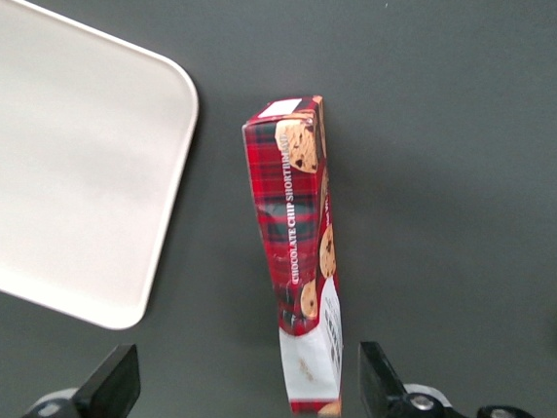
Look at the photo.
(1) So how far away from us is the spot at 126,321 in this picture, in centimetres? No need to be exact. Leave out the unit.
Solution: 36
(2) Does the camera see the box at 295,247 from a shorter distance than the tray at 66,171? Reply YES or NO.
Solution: YES
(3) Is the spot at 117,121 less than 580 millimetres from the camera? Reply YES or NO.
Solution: YES
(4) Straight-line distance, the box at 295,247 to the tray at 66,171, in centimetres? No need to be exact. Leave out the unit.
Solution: 21
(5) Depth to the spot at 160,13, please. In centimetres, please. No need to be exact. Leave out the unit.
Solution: 27
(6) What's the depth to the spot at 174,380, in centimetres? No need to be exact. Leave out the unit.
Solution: 39
